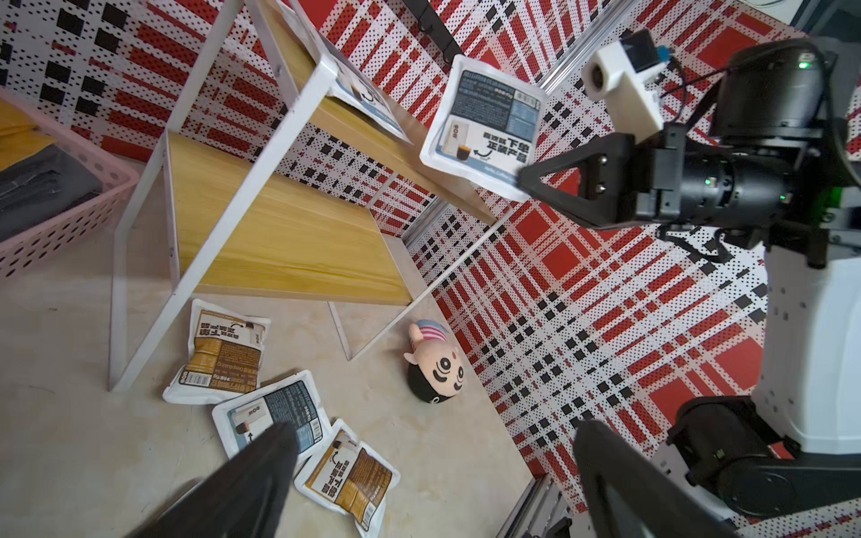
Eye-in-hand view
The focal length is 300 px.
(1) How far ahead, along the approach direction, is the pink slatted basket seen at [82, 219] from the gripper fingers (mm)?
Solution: 242
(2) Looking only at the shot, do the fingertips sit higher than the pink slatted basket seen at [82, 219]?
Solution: no
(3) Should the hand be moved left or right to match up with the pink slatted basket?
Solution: left
